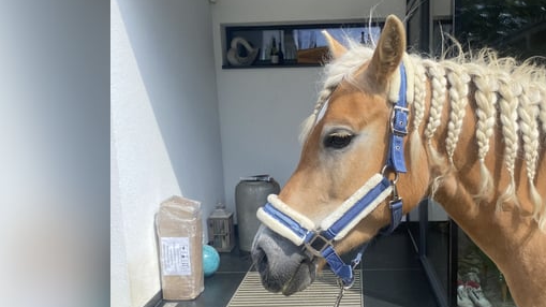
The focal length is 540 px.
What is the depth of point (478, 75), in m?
1.58
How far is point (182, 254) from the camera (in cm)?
353.7
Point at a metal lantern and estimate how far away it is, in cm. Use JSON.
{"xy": [221, 229], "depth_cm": 458.6}
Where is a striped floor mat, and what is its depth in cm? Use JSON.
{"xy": [293, 305], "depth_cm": 357.1}
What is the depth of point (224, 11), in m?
5.00
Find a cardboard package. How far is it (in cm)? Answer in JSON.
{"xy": [180, 248], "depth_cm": 352.2}
